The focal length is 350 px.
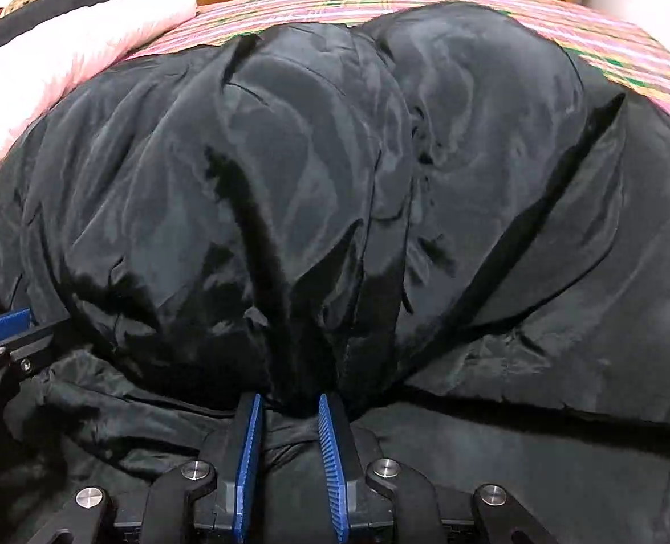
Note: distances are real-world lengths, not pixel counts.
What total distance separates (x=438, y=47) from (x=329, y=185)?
0.246ft

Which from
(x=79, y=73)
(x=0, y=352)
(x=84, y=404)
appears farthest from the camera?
(x=79, y=73)

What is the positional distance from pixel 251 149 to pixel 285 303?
0.043 metres

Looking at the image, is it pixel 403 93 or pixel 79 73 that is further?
pixel 79 73

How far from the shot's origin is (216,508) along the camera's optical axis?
0.056 metres

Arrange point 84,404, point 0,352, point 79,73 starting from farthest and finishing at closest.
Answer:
1. point 79,73
2. point 84,404
3. point 0,352

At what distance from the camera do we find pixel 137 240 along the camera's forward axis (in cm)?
9.2

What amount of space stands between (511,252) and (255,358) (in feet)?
0.276

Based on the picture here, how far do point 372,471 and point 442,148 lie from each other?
92mm

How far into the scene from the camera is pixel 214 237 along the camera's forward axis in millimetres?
88

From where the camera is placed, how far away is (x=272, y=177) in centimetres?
8.8

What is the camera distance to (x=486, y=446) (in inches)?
3.69

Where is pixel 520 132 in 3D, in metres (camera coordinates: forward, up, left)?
(0.099, 0.048, -0.063)

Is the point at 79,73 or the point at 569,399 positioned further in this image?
the point at 79,73

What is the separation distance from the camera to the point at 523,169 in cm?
9.7

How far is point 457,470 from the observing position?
0.308 feet

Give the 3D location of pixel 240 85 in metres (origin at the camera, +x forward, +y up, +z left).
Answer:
(0.095, 0.059, 0.027)

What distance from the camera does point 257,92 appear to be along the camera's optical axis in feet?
0.306

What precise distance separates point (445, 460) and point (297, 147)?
0.104 metres

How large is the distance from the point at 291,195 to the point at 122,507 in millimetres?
85

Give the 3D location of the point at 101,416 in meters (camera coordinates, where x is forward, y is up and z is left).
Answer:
(0.099, -0.051, 0.085)

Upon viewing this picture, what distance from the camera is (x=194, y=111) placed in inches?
3.68

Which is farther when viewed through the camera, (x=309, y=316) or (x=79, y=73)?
(x=79, y=73)
